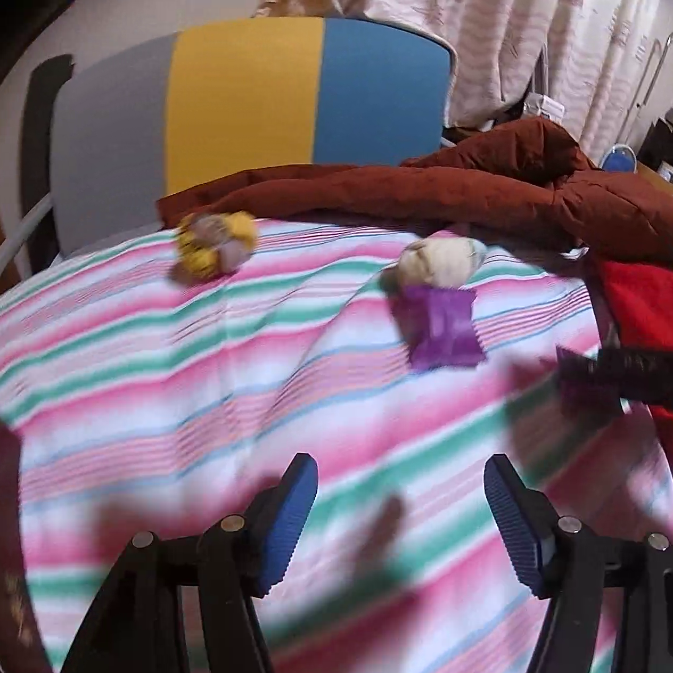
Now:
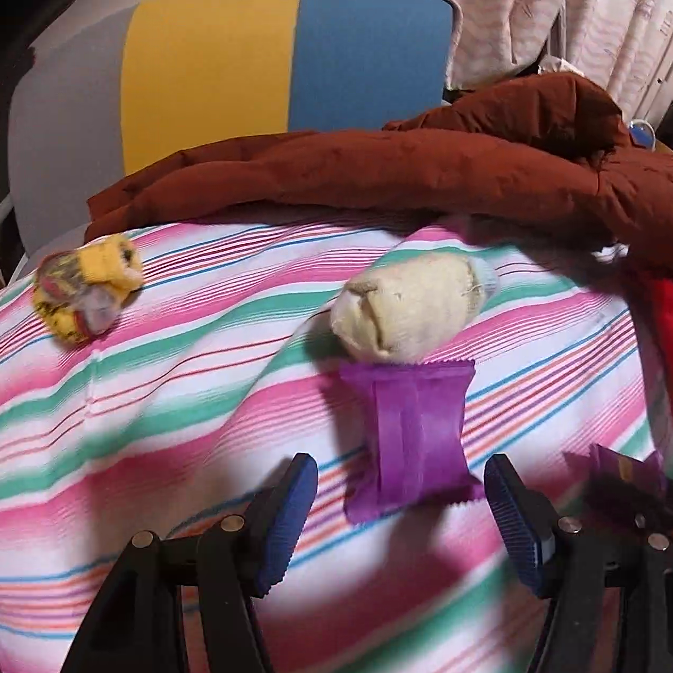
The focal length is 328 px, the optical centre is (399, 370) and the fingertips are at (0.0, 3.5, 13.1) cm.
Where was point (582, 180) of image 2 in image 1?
[543, 196]
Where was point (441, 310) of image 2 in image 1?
[456, 261]
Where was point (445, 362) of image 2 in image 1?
[459, 291]
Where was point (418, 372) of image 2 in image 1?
[446, 290]
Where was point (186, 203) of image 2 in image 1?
[277, 204]
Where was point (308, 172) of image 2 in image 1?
[368, 191]
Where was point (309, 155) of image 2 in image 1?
[368, 180]
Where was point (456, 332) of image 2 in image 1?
[464, 277]
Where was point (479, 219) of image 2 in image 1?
[475, 226]
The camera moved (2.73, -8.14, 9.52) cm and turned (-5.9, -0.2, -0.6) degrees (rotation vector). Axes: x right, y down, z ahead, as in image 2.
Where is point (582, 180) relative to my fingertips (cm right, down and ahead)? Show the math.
Match in image 1: (543, 196)
Lens distortion: too large to triangulate
Estimated depth: about 17.7 cm
Right of the camera: about 12.9 cm
Down from the camera: about -13.5 cm
From the fingertips = (right, down, depth) - fingertips = (12.9, -13.5, 17.7) - (0.0, 3.5, 13.1) = (12.9, -17.0, 4.6) cm
Between the fingers? no
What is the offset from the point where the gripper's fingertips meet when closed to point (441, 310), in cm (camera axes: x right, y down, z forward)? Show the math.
Match in image 1: (456, 261)
Lens distortion: too large to triangulate
Estimated depth: about 12.9 cm
Right of the camera = (x - centre x) * depth / focal length = (441 - 399) * 12.9 / 328 = 1.7 cm
Down from the camera = (y - centre y) * depth / focal length = (310 - 370) * 12.9 / 328 = -2.4 cm
From the fingertips = (right, down, depth) - fingertips = (1.7, -2.4, 12.9) - (0.0, 3.5, 13.1) = (1.7, -5.9, -0.2) cm
Between the fingers? no
